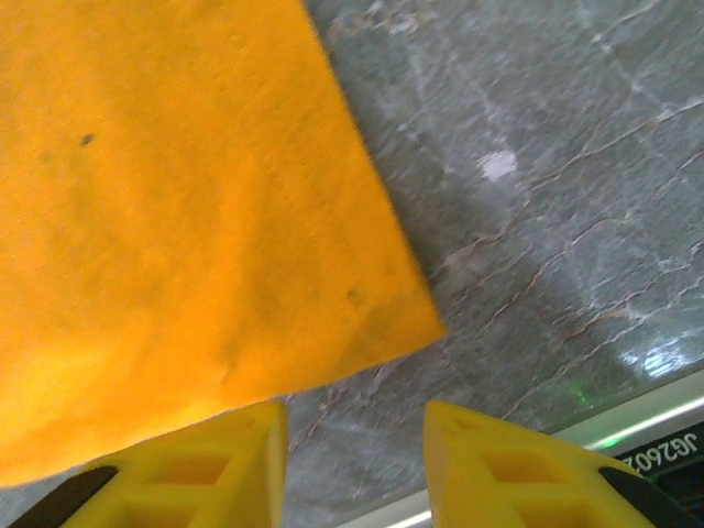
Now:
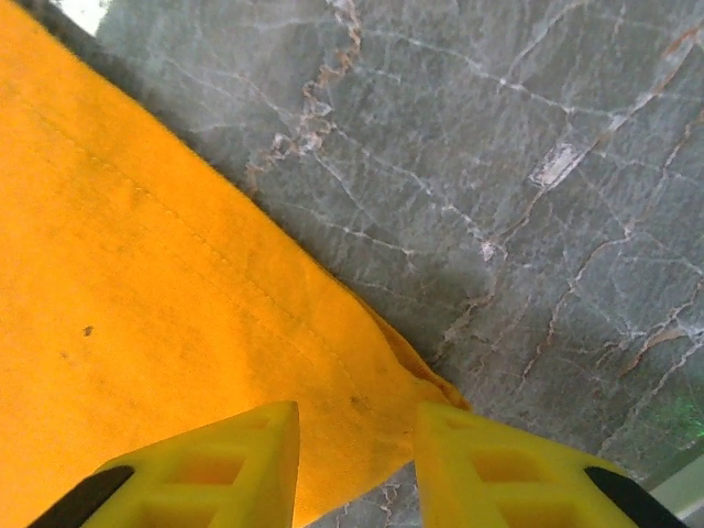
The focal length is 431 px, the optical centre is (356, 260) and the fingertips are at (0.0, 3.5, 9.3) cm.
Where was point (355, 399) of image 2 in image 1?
[354, 292]
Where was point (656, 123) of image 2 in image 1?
[691, 128]
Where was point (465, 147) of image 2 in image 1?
[539, 88]
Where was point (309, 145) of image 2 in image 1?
[403, 26]
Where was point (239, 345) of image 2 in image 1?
[252, 208]
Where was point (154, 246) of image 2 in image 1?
[204, 69]
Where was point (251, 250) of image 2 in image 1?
[307, 111]
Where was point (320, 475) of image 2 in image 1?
[283, 359]
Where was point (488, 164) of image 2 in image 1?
[551, 112]
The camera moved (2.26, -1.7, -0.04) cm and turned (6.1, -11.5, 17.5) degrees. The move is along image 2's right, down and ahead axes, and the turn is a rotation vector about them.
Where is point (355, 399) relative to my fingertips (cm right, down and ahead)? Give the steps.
Same point in image 1: (354, 292)
Lens distortion: small
Corrected for the turn = (354, 292) rotated by (-6.1, 11.5, -17.5) degrees = (458, 325)
Parallax in x = 458 - 355 = 103 px
Pixels from centre = 458 - 356 = 102 px
Depth = (focal length · move right - pixels from centre · move ahead) / parallax = (431 · 2.26 - 102 · (-0.04)) / 103 = (974.06 - (-4.08)) / 103 = 978.14 / 103 = 9.5 cm
Right of the camera = (x - centre x) · depth / focal length = (355 - 356) · 9.5 / 431 = 0.0 cm
Down from the camera = (y - centre y) · depth / focal length = (399 - 260) · 9.5 / 431 = 3.1 cm
Offset = (right, down, depth) - fingertips = (0.0, 3.1, 9.5) - (0.0, 3.5, 9.3) = (0.0, -0.4, 0.2) cm
Would the fingertips close on that exact spot? yes
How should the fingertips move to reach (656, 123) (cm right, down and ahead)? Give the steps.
Same point in image 1: (691, 128)
Lens distortion: small
Corrected for the turn = (691, 128) rotated by (-6.1, 11.5, -17.5) degrees = (774, 35)
Parallax in x = 774 - 656 = 118 px
Pixels from centre = 774 - 356 = 418 px
Depth = (focal length · move right - pixels from centre · move ahead) / parallax = (431 · 2.26 - 418 · (-0.04)) / 118 = (974.06 - (-16.72)) / 118 = 990.78 / 118 = 8.4 cm
Right of the camera = (x - centre x) · depth / focal length = (656 - 356) · 8.4 / 431 = 5.8 cm
Down from the camera = (y - centre y) · depth / focal length = (123 - 260) · 8.4 / 431 = -2.7 cm
Offset = (right, down, depth) - fingertips = (5.8, -2.7, 8.4) - (0.0, 3.5, 9.3) = (5.8, -6.2, -0.9) cm
Would the fingertips close on that exact spot? no
